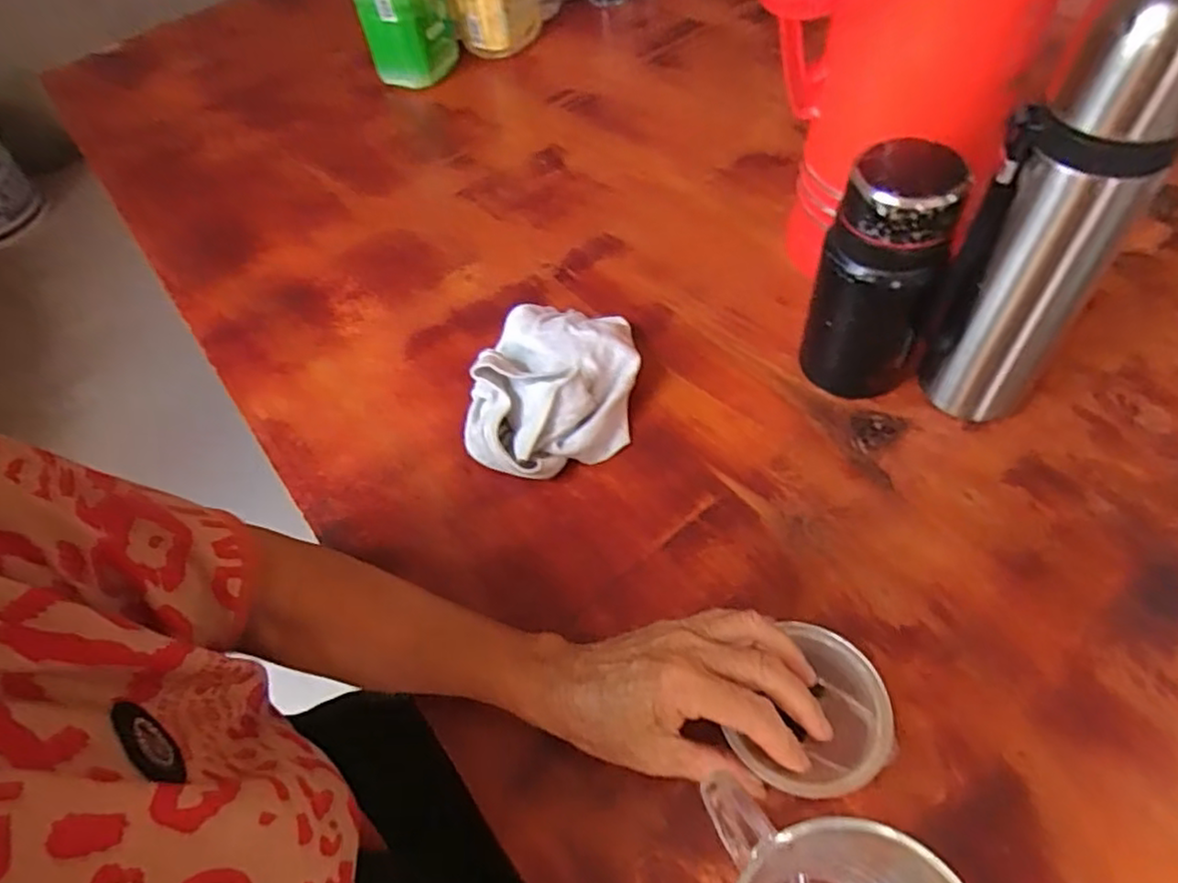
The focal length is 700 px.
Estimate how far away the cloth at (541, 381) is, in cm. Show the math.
Edge pixels: (469, 369), (640, 369)
Actual size: about 11.9 cm
Size in the image = 640 - 469 = 171 px
Depth = focal length * actual size / size in the image = 700 * 11.9 / 171 = 48.7 cm
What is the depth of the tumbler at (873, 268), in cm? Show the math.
Edge pixels: (924, 138), (838, 396)
Actual size: about 17.1 cm
Size in the image = sqrt((924 - 838)^2 + (396 - 138)^2) = 272 px
Depth = focal length * actual size / size in the image = 700 * 17.1 / 272 = 44.0 cm
